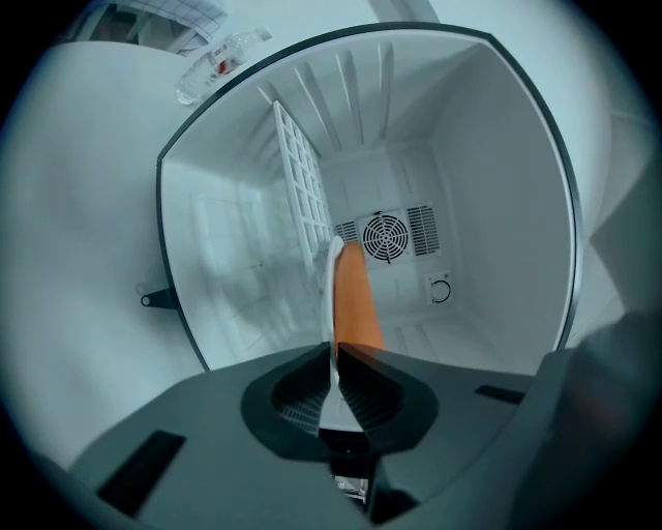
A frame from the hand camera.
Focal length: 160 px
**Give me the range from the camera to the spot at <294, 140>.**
14.5 cm

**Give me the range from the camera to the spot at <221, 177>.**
21.4 cm

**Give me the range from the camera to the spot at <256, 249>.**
28.7 cm

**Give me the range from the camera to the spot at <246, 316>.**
23.8 cm

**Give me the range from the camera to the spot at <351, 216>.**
27.8 cm

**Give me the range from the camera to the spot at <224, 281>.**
21.2 cm

